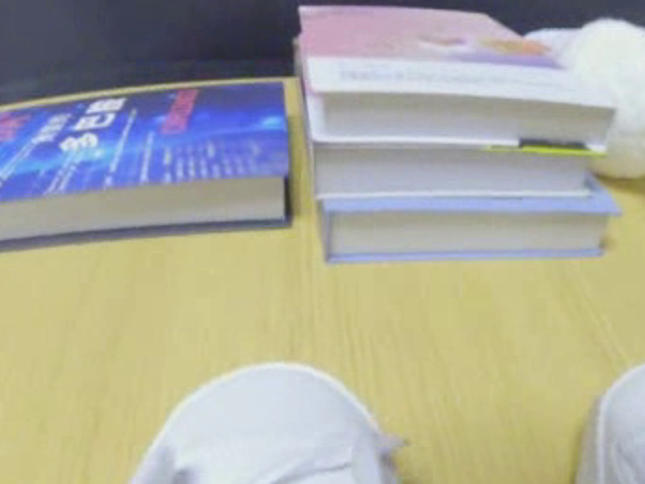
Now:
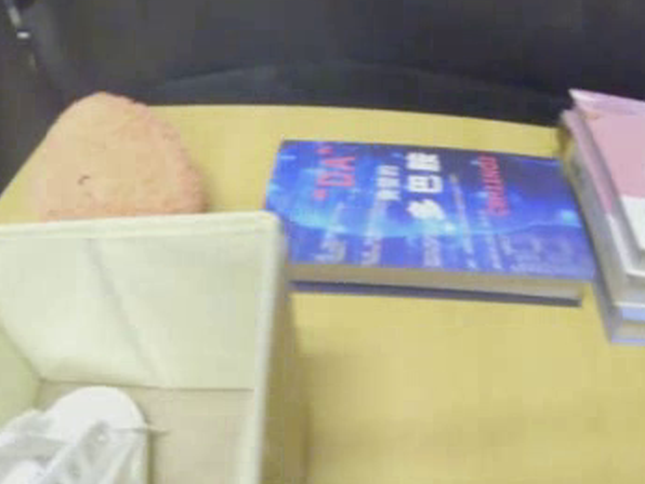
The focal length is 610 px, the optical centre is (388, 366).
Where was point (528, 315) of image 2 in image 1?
[207, 246]
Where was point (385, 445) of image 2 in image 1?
out of view
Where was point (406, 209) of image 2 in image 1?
[57, 146]
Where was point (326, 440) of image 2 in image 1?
out of view
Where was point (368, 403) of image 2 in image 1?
out of view
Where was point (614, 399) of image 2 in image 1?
[328, 335]
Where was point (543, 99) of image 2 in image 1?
hidden
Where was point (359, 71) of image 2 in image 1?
[103, 62]
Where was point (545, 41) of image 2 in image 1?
out of view
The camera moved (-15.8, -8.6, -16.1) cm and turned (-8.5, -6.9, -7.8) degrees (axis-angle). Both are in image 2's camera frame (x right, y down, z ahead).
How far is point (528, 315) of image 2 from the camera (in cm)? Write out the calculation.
Same point in image 1: (207, 246)
Lens distortion: too large to triangulate
Depth ≈ 47.2 cm
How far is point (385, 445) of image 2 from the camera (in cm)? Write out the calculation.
Same point in image 1: out of view, so can't triangulate
Depth ≈ 39.5 cm
